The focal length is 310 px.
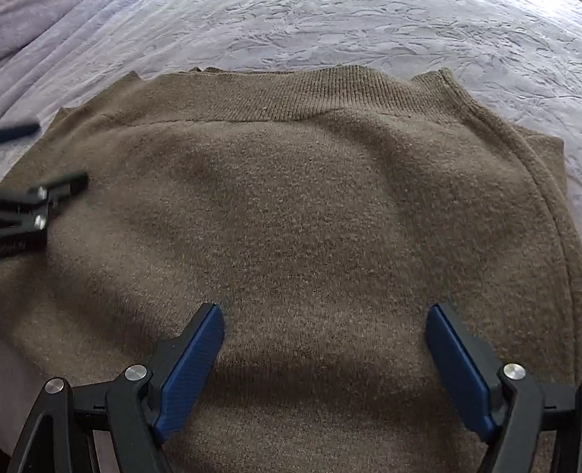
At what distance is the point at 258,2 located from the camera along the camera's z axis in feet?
1.242

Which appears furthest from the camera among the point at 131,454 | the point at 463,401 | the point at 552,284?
the point at 552,284

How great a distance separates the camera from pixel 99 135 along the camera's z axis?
0.229m

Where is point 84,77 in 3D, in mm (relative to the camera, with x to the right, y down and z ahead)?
(-326, -235, 356)

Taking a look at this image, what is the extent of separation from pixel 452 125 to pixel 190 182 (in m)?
0.160

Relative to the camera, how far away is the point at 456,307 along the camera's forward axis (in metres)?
0.108

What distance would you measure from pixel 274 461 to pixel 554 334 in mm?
117

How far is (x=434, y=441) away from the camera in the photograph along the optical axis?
8.6cm

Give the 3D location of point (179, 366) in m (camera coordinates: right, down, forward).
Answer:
(-0.032, 0.036, 0.079)

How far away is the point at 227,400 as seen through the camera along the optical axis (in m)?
0.110

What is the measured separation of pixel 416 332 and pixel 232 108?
0.618 feet

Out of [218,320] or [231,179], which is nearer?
[218,320]

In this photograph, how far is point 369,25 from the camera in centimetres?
29.6

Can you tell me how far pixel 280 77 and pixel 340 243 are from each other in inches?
6.60

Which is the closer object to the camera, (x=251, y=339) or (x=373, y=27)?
(x=251, y=339)

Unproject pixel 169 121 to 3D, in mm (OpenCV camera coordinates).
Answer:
(-95, -86, 216)

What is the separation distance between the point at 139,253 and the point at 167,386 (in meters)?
0.096

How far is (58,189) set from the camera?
17.3 cm

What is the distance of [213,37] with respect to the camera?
0.329 metres

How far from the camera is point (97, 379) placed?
0.118 meters

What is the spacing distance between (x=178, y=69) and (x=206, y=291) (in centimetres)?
28.0

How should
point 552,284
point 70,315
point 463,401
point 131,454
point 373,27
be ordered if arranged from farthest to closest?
point 373,27 → point 70,315 → point 552,284 → point 463,401 → point 131,454
